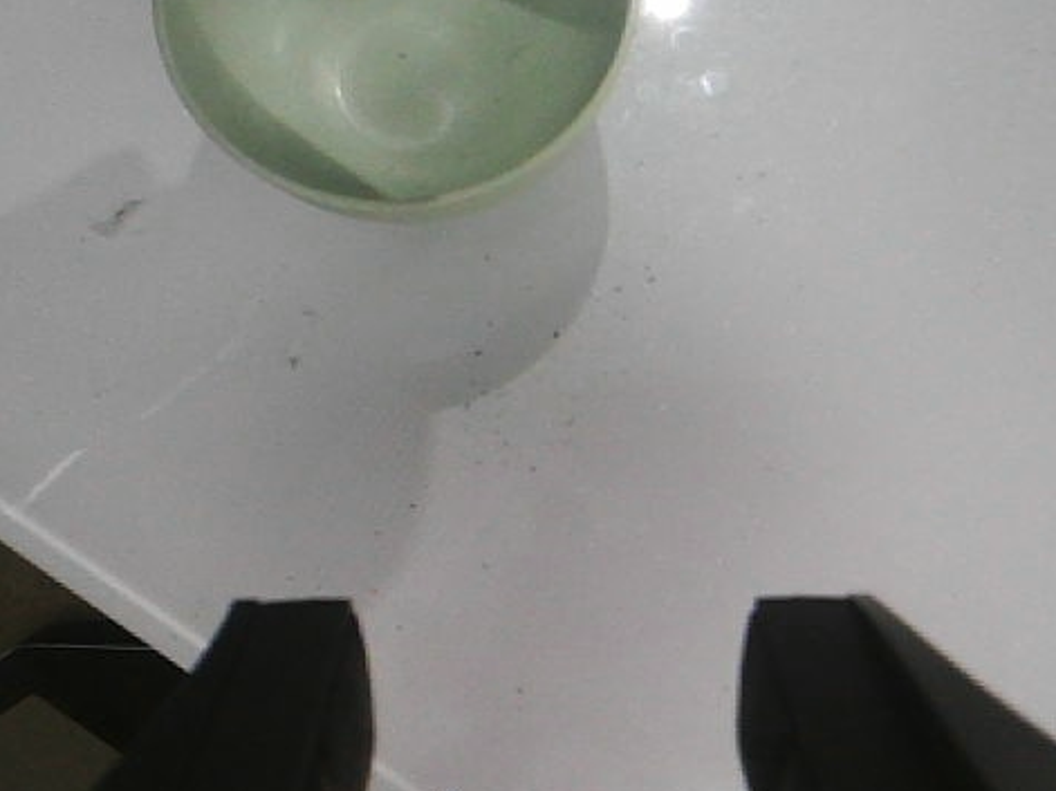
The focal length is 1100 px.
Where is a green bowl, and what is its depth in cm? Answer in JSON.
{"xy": [395, 30], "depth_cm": 35.4}
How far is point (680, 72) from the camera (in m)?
0.37
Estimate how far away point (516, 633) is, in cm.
32.7
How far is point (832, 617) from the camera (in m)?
0.11
